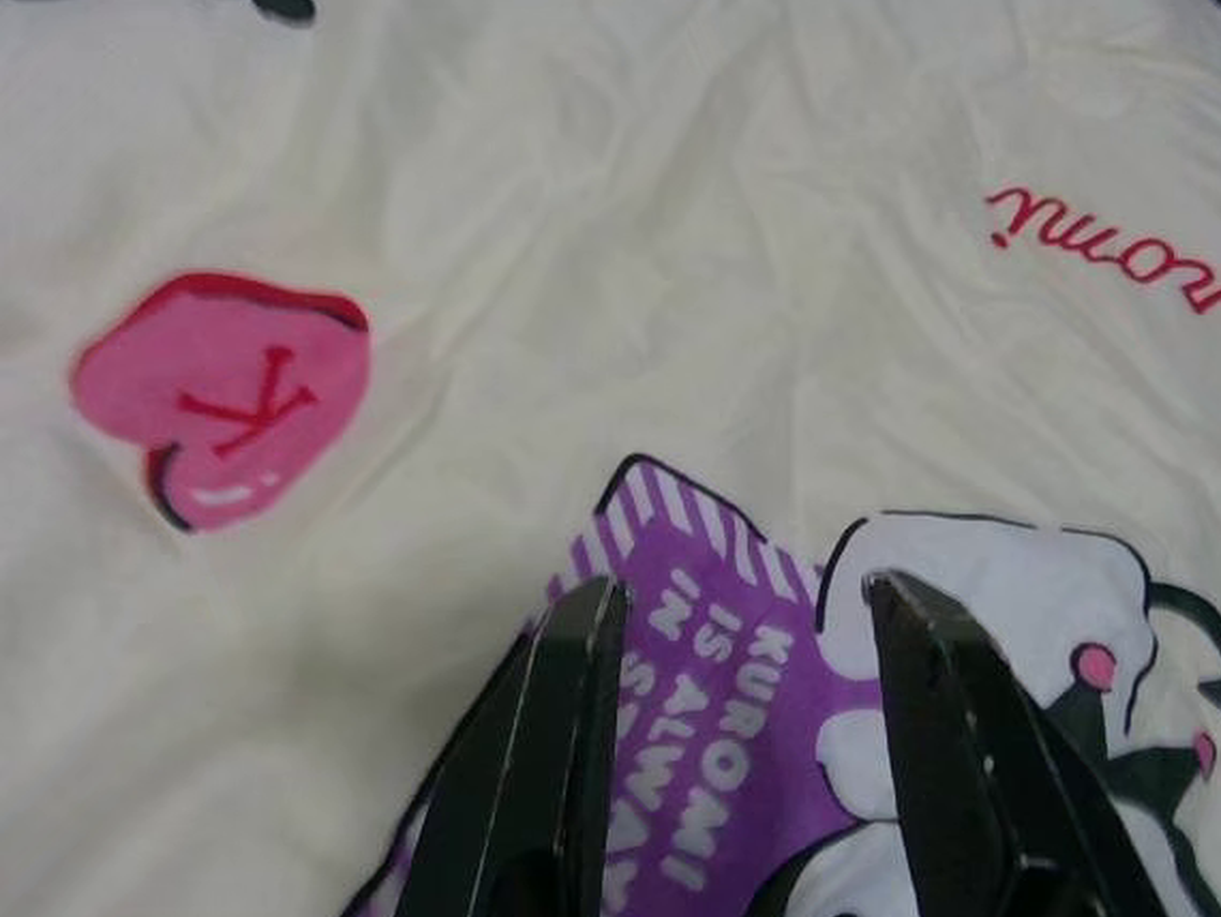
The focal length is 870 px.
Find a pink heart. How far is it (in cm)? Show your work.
Location: (215, 393)
Opposite edges: (142, 458), (331, 296)
Size in the image = √((331 - 142)² + (458 - 296)²) = 249 px
Real size ≈ 5.2 cm
Depth = focal length × real size / size in the image = 870 × 5.2 / 249 = 18.2 cm
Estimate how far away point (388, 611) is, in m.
0.161
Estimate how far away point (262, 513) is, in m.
0.163
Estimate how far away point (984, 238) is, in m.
0.262
